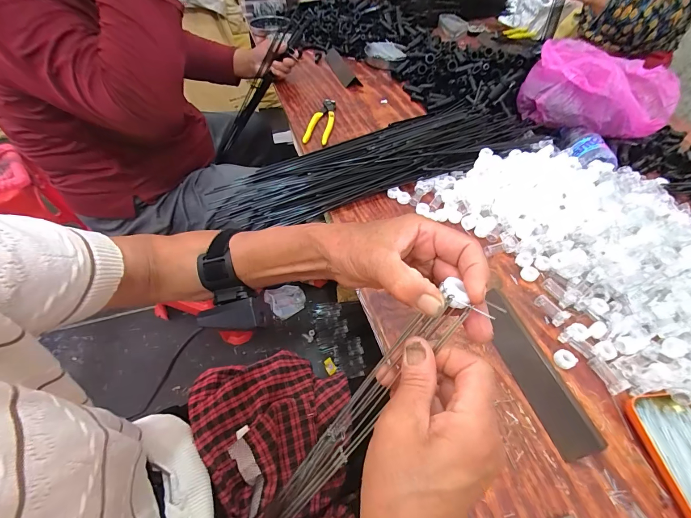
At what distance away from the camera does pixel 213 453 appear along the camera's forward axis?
0.425 m

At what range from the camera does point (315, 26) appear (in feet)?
3.253

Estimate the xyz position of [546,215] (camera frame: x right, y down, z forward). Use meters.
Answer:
(0.318, -0.069, 0.514)

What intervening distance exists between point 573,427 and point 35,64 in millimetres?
774

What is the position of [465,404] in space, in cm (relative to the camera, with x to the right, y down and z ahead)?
(6.9, 8.4, 18.8)

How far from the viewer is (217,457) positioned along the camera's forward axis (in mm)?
425

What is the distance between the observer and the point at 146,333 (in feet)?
3.852

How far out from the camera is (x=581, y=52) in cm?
63.7

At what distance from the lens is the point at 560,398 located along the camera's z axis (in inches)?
14.18

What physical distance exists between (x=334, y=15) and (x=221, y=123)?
0.499 metres

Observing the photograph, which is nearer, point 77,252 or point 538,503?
point 77,252

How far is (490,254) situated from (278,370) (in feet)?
1.219

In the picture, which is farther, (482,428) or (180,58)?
(180,58)

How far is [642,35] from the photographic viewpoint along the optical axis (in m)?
0.910

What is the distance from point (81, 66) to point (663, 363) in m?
0.804

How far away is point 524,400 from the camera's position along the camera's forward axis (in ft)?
1.215

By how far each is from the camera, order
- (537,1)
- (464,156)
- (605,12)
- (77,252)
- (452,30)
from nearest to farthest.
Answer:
(77,252)
(464,156)
(605,12)
(452,30)
(537,1)

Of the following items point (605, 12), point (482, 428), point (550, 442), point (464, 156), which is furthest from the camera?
point (605, 12)

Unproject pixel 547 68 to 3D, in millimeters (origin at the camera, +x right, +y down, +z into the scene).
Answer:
(404, -383, 652)

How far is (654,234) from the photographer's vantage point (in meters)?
0.474

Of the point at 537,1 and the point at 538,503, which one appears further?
the point at 537,1

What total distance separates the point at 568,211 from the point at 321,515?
1.899 ft

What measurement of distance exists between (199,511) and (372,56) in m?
1.029
